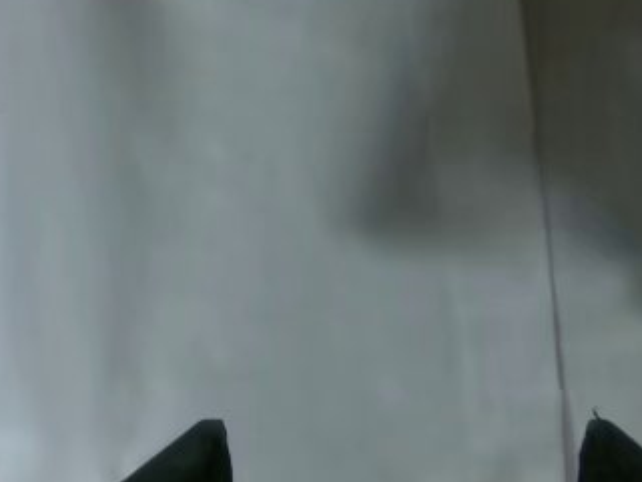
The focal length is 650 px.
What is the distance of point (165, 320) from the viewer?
152 mm

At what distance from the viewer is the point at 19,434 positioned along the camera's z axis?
7.02 inches

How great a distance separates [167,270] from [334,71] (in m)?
0.058

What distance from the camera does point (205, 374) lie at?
0.499 feet

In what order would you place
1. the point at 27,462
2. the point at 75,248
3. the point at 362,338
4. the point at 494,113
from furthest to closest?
the point at 27,462
the point at 75,248
the point at 362,338
the point at 494,113

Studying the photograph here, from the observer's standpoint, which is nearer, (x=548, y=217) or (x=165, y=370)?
(x=548, y=217)

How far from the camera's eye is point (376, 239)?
5.01 inches

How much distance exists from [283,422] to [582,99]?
9.3cm

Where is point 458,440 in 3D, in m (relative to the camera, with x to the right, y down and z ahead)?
(0.029, 0.041, 0.132)

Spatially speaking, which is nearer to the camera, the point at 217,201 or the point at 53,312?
the point at 217,201

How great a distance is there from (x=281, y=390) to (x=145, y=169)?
0.183 ft

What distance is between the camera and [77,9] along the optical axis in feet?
0.456

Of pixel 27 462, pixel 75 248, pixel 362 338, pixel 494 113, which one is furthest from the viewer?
pixel 27 462

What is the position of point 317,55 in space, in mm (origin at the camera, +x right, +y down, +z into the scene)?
(0, -35, 122)

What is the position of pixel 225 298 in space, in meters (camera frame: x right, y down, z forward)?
(-0.020, 0.012, 0.144)

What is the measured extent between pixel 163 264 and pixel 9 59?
5.5 centimetres

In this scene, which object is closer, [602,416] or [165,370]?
[602,416]

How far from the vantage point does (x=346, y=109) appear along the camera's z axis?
0.123m

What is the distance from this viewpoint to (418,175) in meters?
0.121

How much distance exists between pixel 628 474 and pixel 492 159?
60 millimetres

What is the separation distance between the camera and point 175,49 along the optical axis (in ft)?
0.437

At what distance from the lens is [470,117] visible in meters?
0.114
